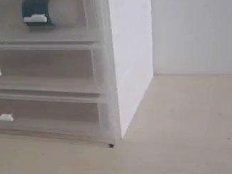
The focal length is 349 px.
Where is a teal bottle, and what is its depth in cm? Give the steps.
Position in the image: (35, 9)
Opposite edges: (21, 13), (48, 11)
Size in the image = √((48 − 21)² + (13 − 11)²) = 27 px
True size ≈ 3.6 cm
Distance = focal length × true size / size in the image = 349 × 3.6 / 27 = 46.5 cm
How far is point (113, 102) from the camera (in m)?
0.480
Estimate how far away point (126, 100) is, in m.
0.525
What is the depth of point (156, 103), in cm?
60.6
